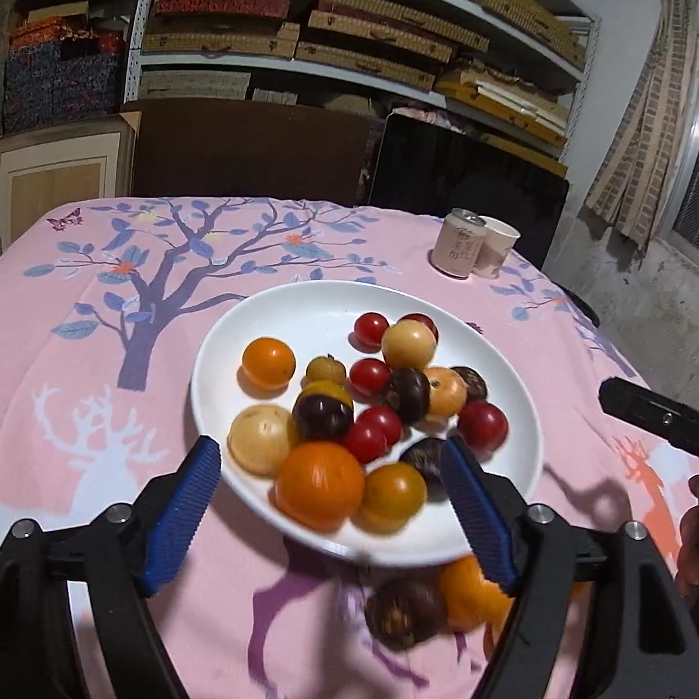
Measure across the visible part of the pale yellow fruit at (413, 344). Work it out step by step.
Real size ≈ 4.2 cm
Edges: (381, 342), (437, 346)
Size in pixels = √((437 − 381)² + (346 − 342)²) = 56 px
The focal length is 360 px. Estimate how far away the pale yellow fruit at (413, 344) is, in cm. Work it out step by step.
Depth = focal length × real size ÷ size in pixels = 360 × 4.2 ÷ 56 = 27.0 cm
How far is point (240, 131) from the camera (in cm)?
105.1
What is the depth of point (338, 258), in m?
0.45
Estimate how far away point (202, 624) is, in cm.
13.2
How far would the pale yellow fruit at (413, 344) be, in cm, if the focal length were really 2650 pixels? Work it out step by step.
Depth = focal length × real size ÷ size in pixels = 2650 × 4.2 ÷ 56 = 198.8 cm
